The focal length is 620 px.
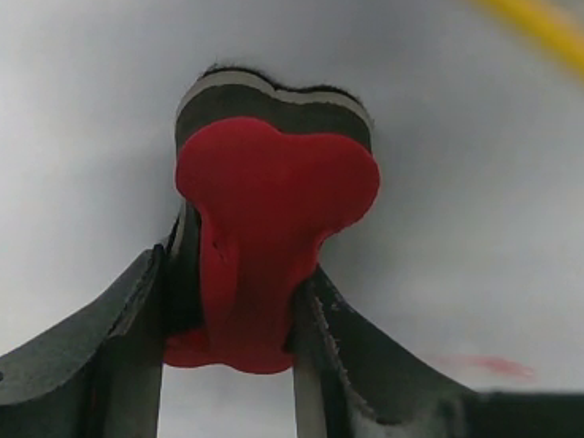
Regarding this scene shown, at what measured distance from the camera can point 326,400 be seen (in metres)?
0.080

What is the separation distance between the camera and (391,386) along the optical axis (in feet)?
0.244

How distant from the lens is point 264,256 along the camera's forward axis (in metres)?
0.116

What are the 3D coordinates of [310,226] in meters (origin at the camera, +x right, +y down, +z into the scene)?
(0.003, 0.001, 0.113)

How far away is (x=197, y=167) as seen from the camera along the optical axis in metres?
0.106

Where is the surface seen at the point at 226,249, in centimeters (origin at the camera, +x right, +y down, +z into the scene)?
(-1.2, 0.6, 11.5)

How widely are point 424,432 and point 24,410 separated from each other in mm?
36

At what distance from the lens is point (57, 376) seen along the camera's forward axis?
71 mm

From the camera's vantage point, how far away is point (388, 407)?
0.221 ft

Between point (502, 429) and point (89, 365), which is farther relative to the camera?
point (89, 365)

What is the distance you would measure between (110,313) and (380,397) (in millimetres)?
50

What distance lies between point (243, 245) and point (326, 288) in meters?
0.018

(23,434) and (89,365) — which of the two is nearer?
(23,434)

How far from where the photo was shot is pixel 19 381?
0.229ft

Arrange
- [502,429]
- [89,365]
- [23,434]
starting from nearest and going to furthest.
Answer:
1. [502,429]
2. [23,434]
3. [89,365]

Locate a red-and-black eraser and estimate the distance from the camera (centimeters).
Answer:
[270,205], 10.9 centimeters

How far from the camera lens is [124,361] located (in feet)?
0.298
